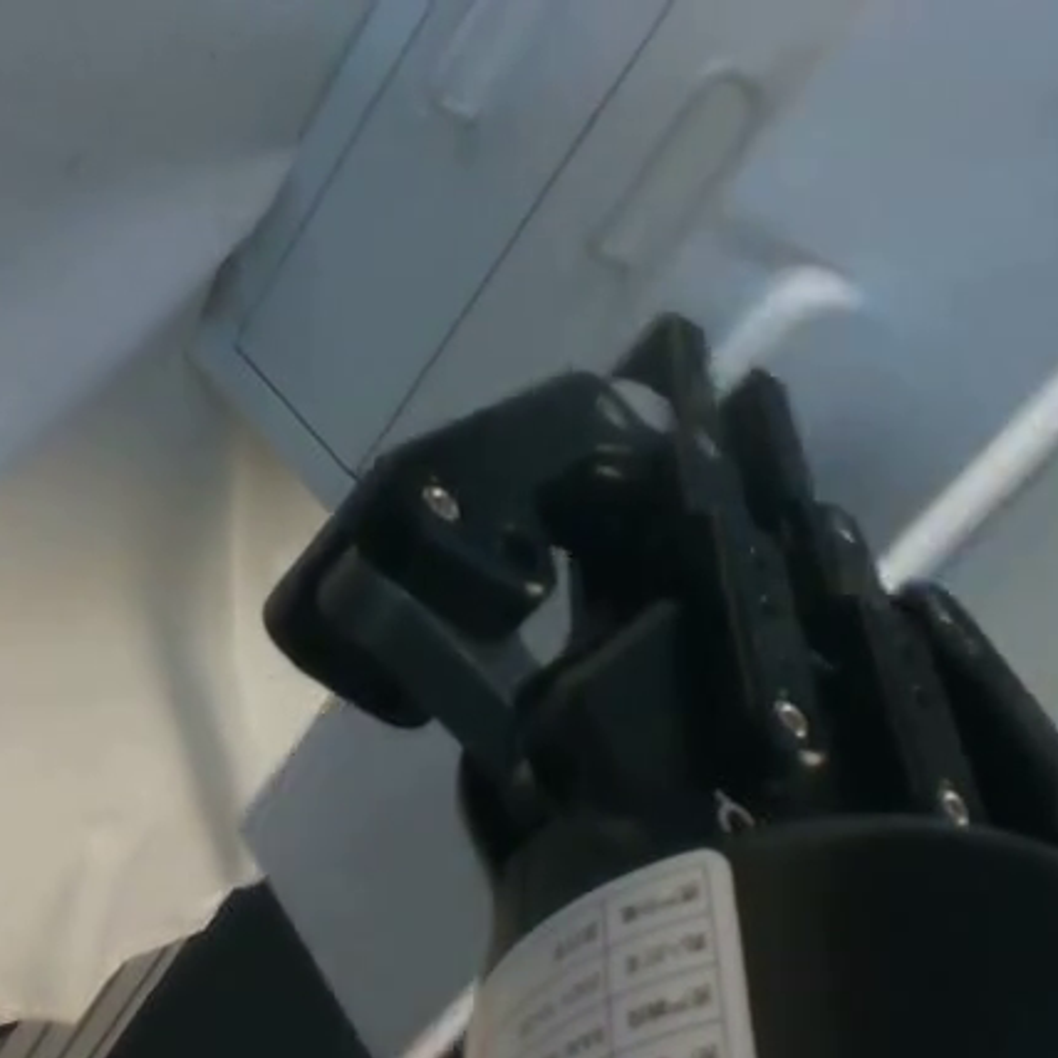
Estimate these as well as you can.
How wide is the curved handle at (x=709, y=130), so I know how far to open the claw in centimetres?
2.3
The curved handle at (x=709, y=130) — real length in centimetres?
6.6
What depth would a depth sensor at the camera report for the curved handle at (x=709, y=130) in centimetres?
45.4
